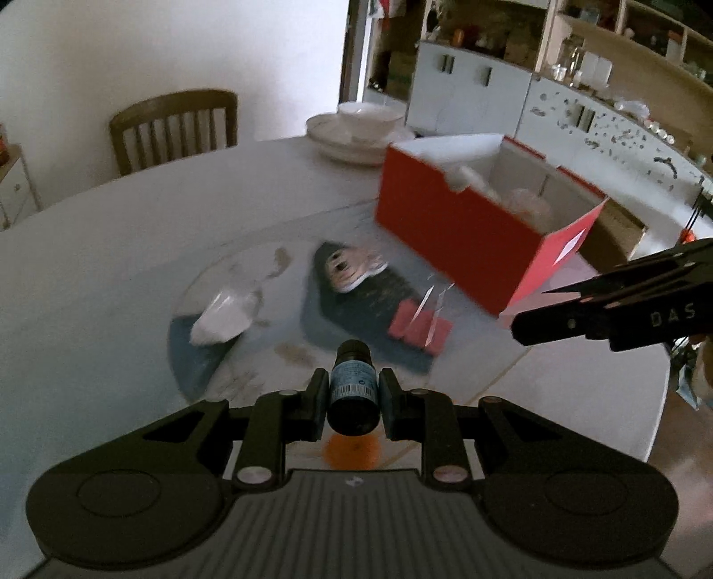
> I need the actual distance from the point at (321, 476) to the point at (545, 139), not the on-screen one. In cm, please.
220.0
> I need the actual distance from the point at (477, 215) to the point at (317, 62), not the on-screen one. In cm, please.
120.4
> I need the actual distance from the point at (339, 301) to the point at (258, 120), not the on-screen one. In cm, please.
114.0
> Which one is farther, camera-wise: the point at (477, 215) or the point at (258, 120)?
point at (258, 120)
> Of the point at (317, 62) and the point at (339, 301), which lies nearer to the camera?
point at (339, 301)
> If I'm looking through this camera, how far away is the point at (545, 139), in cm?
162.1
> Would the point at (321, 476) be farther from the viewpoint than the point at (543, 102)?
No.
